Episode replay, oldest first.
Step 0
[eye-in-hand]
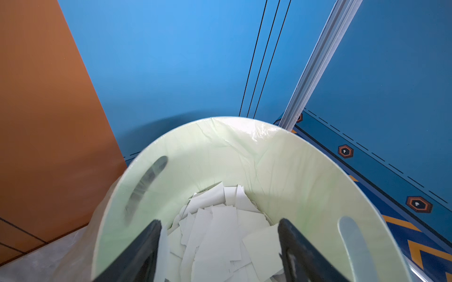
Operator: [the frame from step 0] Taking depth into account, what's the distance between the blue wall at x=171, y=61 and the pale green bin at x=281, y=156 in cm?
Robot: 24.3 cm
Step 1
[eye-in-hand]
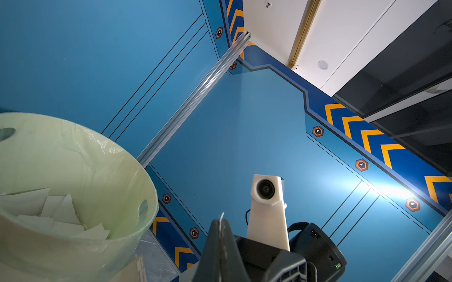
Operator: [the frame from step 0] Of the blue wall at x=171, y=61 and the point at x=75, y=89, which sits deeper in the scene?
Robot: The blue wall at x=171, y=61
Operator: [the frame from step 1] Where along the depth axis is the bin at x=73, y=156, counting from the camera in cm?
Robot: 35.2 cm
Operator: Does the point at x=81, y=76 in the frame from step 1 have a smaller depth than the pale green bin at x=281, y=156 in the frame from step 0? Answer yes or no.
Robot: No
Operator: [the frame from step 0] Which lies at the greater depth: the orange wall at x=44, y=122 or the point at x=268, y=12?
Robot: The point at x=268, y=12
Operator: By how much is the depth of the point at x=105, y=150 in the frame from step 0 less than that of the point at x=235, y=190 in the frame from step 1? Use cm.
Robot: 39.4 cm
